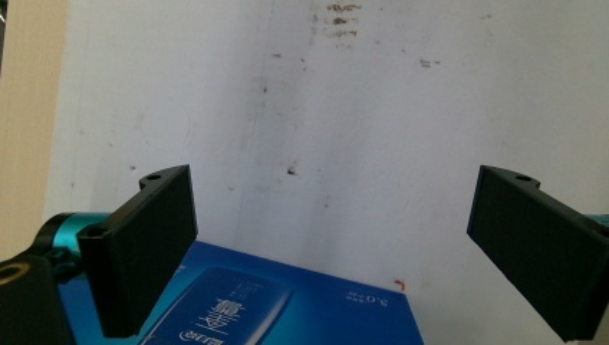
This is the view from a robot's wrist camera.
Q1. Give a pixel on the blue box, and its distance along the optical axis in centimetres. It may not be in the frame, in which case answer "can't see it".
A1. x=287, y=302, 21.4 centimetres

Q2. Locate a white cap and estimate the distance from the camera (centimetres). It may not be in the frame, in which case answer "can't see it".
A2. can't see it

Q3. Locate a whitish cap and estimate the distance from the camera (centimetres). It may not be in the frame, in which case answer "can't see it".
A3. can't see it

